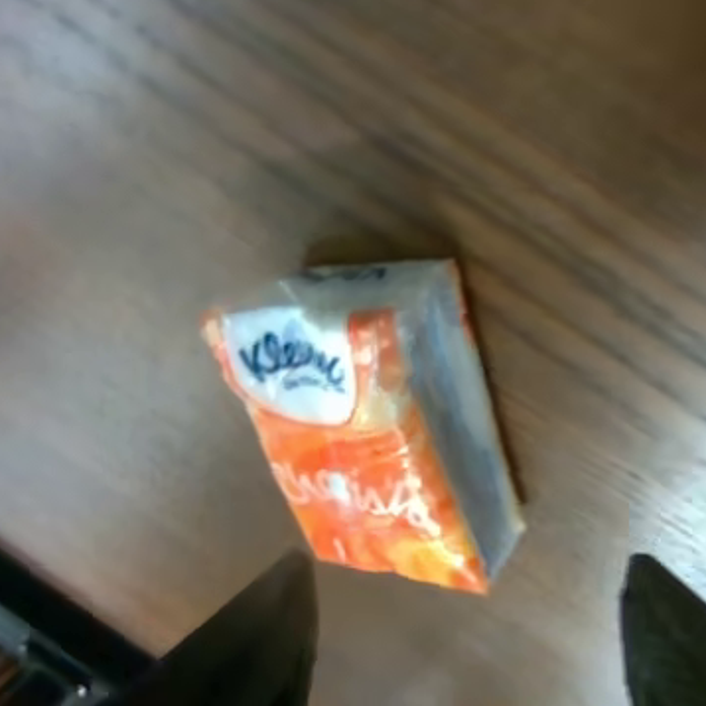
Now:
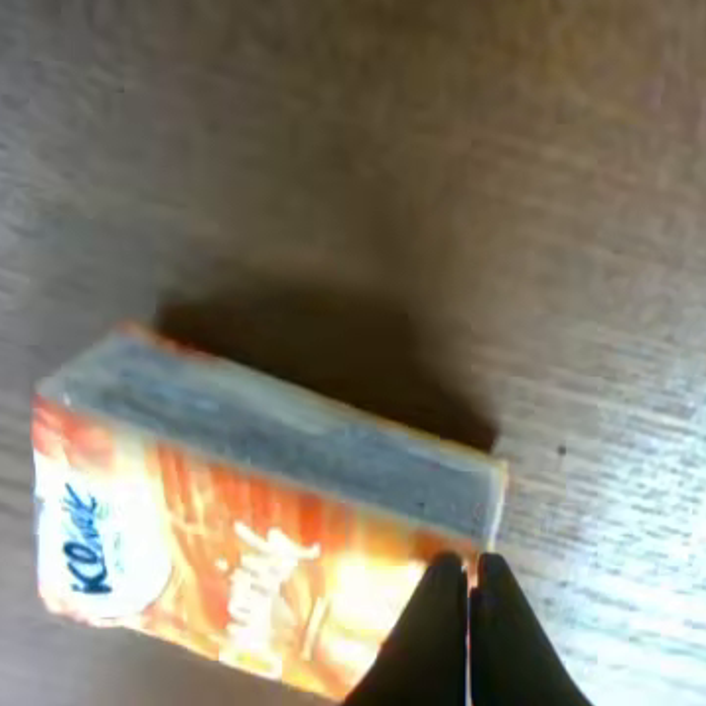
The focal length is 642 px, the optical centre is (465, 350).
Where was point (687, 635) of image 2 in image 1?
out of view
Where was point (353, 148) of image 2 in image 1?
out of view
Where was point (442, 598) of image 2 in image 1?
on the gripper
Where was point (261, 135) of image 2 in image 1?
out of view
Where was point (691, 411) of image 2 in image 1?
out of view
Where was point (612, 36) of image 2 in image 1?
out of view
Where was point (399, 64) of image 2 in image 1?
out of view
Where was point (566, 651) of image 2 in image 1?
out of view
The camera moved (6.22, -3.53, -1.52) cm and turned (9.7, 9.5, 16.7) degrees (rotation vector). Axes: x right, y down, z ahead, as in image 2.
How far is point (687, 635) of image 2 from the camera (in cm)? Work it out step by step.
In image 1: out of view, so can't triangulate
Depth by eye ≈ 14.3 cm
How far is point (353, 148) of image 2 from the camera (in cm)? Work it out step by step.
In image 1: out of view, so can't triangulate
Depth by eye ≈ 10.4 cm
